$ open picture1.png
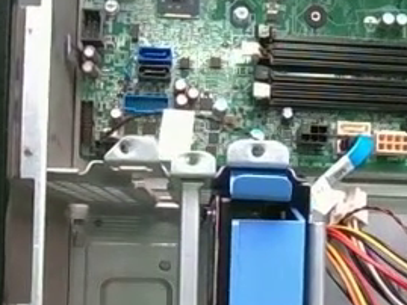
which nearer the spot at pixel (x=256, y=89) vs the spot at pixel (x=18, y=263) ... the spot at pixel (x=18, y=263)
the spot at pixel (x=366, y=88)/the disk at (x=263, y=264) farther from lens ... the spot at pixel (x=366, y=88)
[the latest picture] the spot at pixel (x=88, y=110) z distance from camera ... 31.0 cm
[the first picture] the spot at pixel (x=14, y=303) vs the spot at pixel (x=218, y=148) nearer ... the spot at pixel (x=14, y=303)
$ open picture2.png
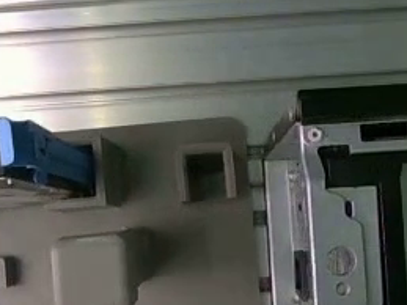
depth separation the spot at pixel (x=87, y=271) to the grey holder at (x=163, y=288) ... 13.5 cm
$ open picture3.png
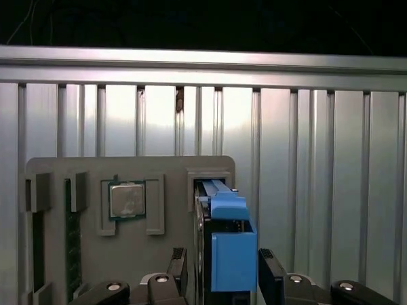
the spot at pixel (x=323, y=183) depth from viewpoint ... 28.2 cm
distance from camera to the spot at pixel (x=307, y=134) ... 28.1 cm
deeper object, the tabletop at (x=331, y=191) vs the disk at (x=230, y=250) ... the tabletop
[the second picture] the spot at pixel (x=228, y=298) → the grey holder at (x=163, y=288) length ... 3.8 cm
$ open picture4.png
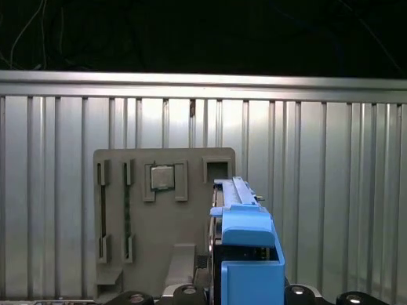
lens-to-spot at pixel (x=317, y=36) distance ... 127.9 cm
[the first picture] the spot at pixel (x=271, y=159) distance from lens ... 16.5 cm
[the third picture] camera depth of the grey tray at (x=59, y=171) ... 26.4 cm
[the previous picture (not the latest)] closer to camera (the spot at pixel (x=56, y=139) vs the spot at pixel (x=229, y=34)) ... the spot at pixel (x=56, y=139)
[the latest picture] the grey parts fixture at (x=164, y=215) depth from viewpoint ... 45.9 cm
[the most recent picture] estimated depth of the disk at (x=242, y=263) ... 10.7 cm
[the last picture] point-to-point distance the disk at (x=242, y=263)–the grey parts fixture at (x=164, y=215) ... 36.3 cm
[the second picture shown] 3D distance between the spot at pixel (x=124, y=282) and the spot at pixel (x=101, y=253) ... 1.4 cm
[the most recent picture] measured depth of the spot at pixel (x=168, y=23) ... 127.5 cm
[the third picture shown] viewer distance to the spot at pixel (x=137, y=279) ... 26.6 cm
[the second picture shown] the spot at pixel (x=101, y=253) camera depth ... 22.8 cm
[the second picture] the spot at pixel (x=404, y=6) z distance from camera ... 38.4 cm
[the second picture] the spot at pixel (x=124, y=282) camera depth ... 22.8 cm
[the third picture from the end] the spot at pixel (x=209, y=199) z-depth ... 35.9 cm
